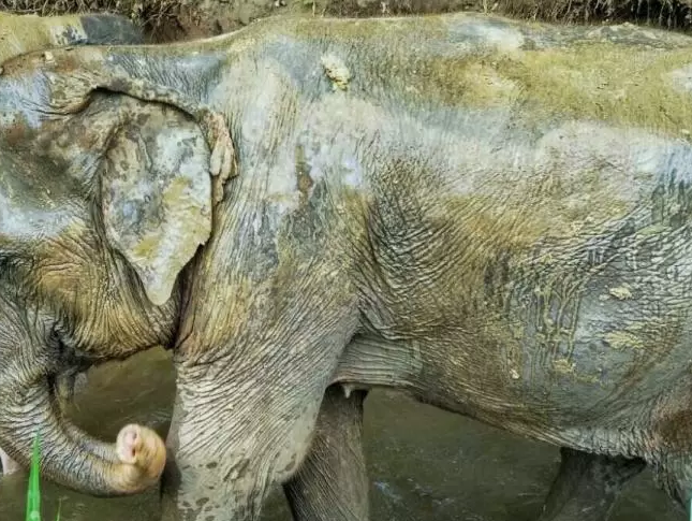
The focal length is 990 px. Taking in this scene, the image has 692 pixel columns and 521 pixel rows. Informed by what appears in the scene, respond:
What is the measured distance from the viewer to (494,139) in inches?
97.6

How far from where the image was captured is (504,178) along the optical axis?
97.1 inches

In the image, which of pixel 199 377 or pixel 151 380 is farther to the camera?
pixel 151 380

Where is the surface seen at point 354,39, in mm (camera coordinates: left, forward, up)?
(-22, 2626, 582)

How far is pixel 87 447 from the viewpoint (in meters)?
2.77

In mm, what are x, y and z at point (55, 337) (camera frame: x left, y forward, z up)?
(798, 2682, -212)

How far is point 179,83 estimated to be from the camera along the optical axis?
2538 millimetres

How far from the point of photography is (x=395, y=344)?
8.91 feet

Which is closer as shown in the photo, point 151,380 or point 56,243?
point 56,243

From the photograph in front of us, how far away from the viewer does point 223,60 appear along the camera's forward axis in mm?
2576

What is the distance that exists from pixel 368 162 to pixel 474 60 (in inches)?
15.9

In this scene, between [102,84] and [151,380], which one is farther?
[151,380]

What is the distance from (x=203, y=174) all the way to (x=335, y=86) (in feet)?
1.34

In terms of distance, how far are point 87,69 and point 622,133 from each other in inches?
52.3

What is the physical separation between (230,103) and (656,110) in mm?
1046

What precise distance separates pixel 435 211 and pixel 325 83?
43cm

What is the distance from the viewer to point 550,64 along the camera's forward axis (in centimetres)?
258

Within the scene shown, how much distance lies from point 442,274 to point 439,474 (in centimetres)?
178

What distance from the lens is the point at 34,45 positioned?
541cm

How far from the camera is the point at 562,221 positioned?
8.05 feet

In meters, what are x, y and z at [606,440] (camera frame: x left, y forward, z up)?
(-0.71, 2.78, -0.49)
